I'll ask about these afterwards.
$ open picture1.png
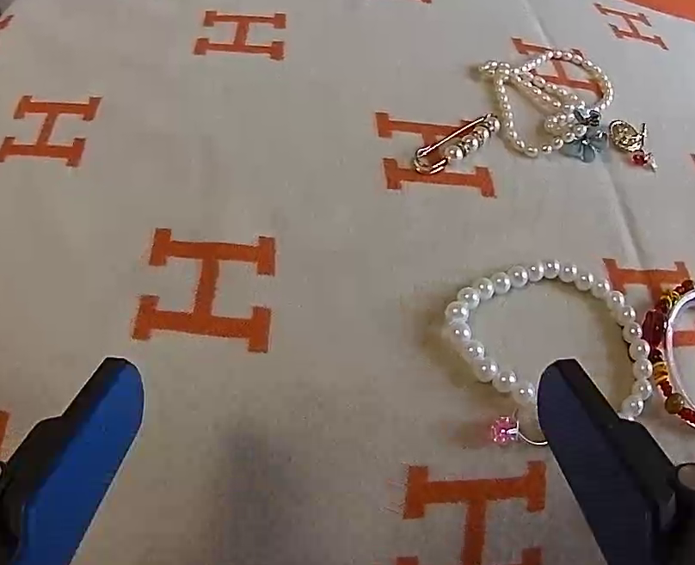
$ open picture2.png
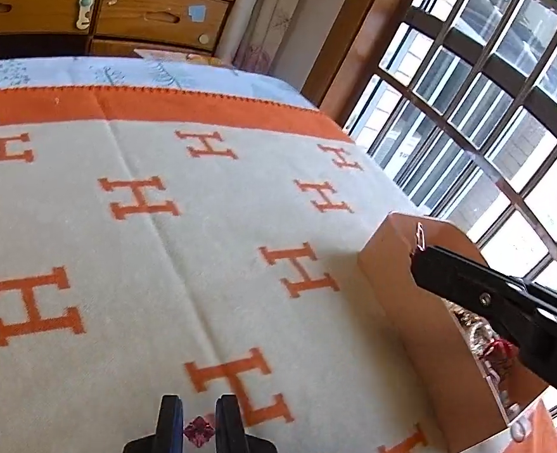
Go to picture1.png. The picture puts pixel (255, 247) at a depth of 18.6 centimeters.
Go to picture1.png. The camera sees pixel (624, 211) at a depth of 21.1 centimeters.
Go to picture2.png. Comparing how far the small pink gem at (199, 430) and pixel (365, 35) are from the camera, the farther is pixel (365, 35).
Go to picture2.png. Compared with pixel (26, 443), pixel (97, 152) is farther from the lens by 16.0 centimeters.
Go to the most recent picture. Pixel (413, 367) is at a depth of 25.3 centimeters.
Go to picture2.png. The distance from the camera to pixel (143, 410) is 15.1 centimeters.
